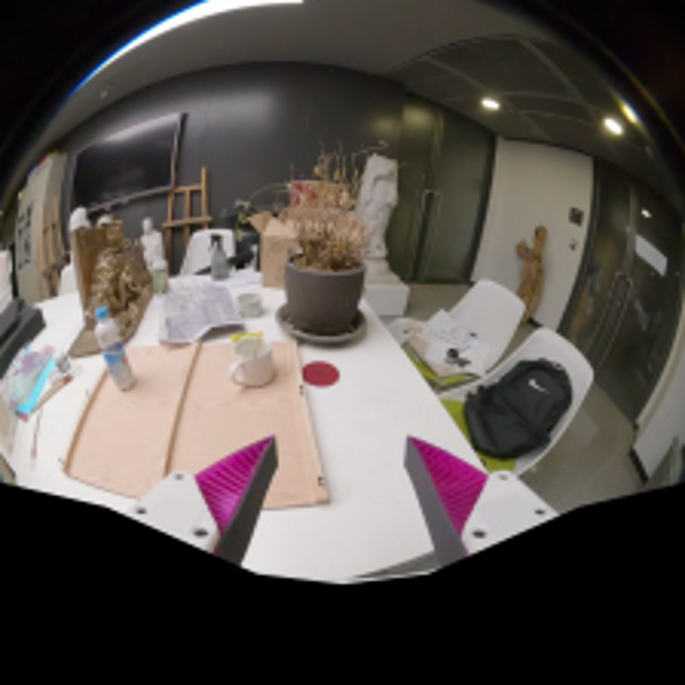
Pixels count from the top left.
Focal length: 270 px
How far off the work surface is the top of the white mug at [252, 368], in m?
0.080 m
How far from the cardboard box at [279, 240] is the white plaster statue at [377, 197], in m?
1.620 m
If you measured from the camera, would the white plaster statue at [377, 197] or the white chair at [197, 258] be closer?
the white chair
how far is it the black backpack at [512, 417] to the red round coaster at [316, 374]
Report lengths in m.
0.716 m
